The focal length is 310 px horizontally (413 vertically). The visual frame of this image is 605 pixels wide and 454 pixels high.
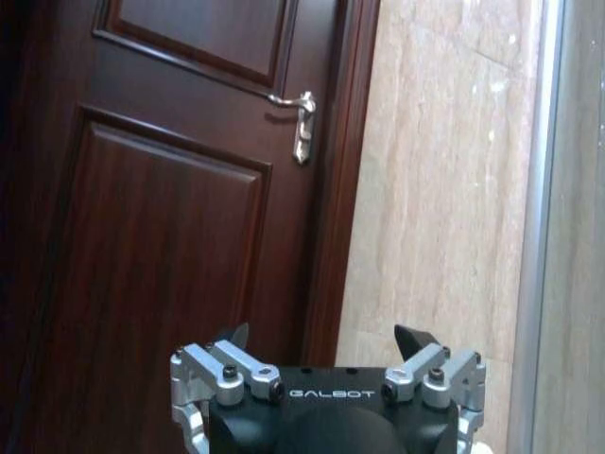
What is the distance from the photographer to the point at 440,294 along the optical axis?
75.1cm

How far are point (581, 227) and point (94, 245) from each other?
50.30 inches

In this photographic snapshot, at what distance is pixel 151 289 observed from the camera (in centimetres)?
68.3

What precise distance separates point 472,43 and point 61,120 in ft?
3.339

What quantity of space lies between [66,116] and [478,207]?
99.5 centimetres

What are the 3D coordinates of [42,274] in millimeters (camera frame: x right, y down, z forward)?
(-563, 63, 628)

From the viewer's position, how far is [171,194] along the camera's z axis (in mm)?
702

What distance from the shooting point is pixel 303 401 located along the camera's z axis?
0.122 meters

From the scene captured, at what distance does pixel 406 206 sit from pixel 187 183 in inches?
20.70

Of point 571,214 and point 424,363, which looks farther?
point 571,214

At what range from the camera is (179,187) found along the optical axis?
0.707 metres

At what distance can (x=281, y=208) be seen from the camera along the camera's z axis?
766 millimetres

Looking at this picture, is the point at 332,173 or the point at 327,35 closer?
the point at 332,173

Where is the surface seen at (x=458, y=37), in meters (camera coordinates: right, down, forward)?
(0.400, -0.397, 0.811)

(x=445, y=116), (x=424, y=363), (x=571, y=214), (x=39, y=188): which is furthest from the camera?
(x=571, y=214)

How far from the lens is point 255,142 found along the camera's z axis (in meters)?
0.758

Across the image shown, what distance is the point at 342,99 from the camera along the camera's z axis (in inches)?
27.99

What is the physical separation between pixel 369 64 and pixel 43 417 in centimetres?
91.4

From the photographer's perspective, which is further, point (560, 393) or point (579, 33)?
point (579, 33)

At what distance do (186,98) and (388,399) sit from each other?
0.743 m

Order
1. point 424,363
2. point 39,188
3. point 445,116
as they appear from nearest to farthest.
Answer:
point 424,363 < point 39,188 < point 445,116

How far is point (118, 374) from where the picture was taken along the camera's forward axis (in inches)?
26.05

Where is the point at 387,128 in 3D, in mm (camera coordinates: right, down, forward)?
(189, -194, 741)
